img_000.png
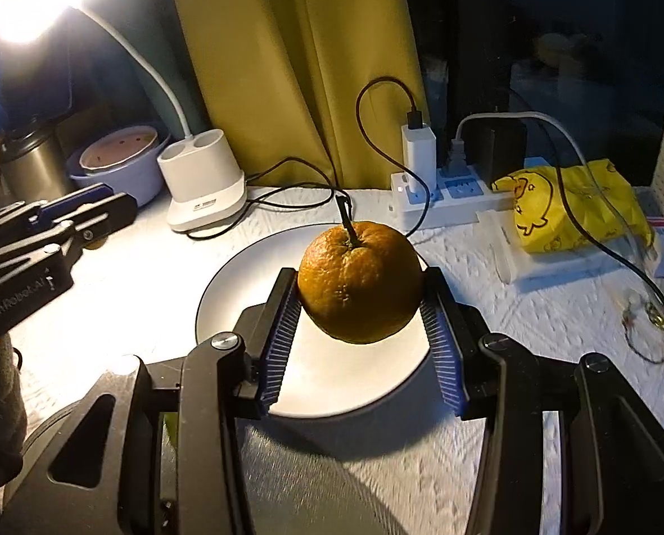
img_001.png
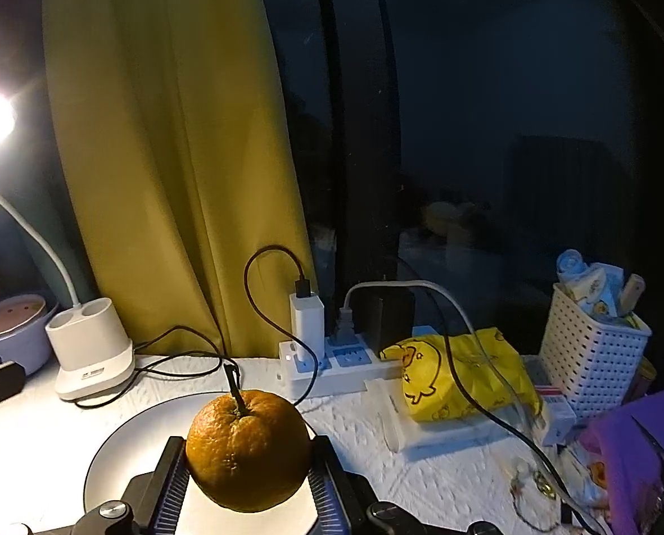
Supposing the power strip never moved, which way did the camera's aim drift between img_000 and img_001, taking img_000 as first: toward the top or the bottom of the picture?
the top
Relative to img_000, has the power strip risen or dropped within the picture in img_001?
dropped
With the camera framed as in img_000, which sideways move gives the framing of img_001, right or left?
right
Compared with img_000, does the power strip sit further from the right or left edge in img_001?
right
